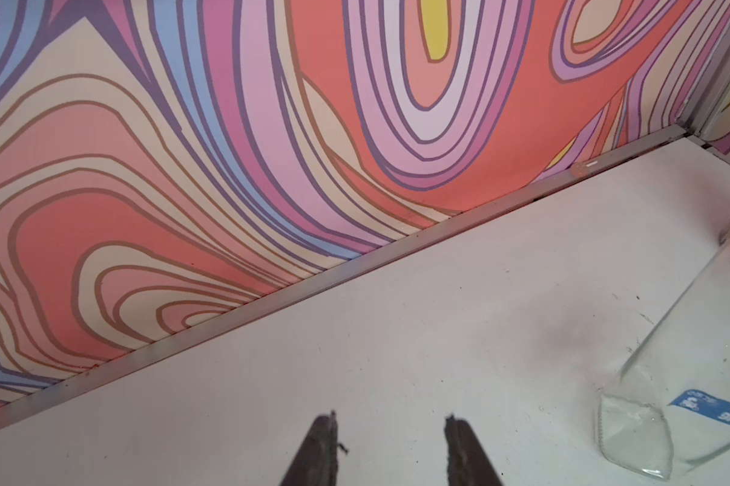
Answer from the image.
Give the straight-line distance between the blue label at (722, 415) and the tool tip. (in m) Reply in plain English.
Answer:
Measured at the fingertips, my distance to the blue label at (722, 415) is 0.221 m.
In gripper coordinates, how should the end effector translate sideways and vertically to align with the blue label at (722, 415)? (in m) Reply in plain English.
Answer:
To center the blue label at (722, 415) on the tool axis, the gripper moves 0.178 m right and 0.100 m down.
